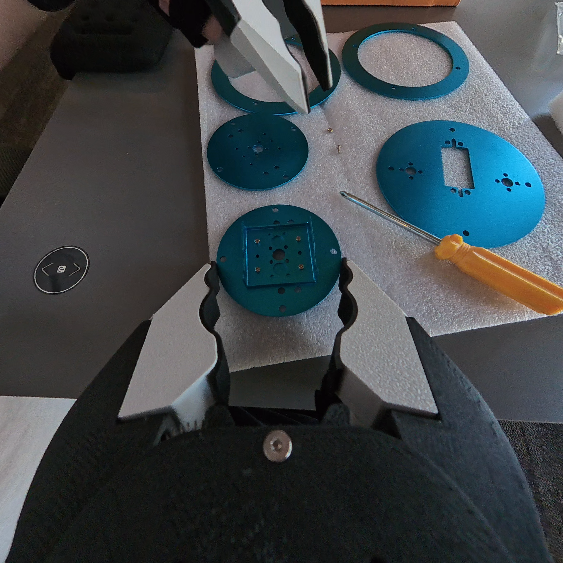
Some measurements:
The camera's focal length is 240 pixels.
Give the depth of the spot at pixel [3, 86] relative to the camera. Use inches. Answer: 53.1 in.
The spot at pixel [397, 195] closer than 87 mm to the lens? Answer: No.
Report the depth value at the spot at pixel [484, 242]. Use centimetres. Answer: 15.8 cm.
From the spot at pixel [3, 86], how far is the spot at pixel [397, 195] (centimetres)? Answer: 229.7 cm.
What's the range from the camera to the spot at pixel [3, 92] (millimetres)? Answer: 1334 mm.
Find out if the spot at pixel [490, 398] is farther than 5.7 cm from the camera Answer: Yes.
